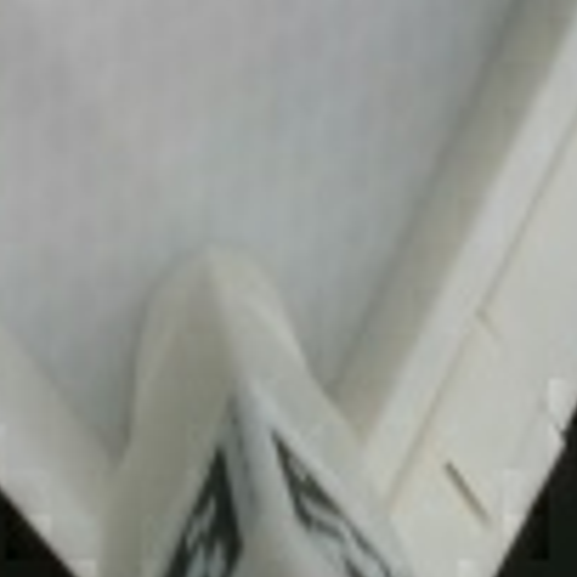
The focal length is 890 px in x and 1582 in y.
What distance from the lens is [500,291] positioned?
0.522ft

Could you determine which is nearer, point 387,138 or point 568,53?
point 568,53

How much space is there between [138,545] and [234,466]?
0.043 ft

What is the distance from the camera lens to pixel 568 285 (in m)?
0.160

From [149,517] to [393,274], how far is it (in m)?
0.086

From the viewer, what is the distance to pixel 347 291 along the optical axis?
0.178 metres

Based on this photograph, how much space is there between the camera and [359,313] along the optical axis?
0.588 ft

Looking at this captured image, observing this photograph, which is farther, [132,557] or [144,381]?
[144,381]

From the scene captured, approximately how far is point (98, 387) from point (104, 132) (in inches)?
1.09

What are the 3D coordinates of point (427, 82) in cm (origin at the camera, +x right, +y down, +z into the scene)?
(2.7, -2.2, 17.5)

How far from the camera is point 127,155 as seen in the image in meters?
0.169

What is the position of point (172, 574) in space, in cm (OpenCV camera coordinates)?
(-1.3, 1.8, 10.0)

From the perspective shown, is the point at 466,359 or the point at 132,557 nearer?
the point at 132,557

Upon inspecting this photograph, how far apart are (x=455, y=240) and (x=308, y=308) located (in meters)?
0.032

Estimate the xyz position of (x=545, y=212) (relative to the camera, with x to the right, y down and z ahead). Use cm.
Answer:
(4.5, -0.7, 15.8)

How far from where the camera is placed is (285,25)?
6.69 inches

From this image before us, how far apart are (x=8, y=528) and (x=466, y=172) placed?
0.097 meters

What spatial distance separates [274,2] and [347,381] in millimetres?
43

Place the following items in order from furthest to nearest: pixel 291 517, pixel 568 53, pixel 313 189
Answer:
1. pixel 313 189
2. pixel 568 53
3. pixel 291 517

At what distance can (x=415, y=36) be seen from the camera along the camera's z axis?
0.174 metres

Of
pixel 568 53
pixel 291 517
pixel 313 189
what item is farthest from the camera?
pixel 313 189

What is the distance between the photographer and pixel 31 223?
0.167 meters

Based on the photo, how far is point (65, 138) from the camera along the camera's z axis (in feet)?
0.546
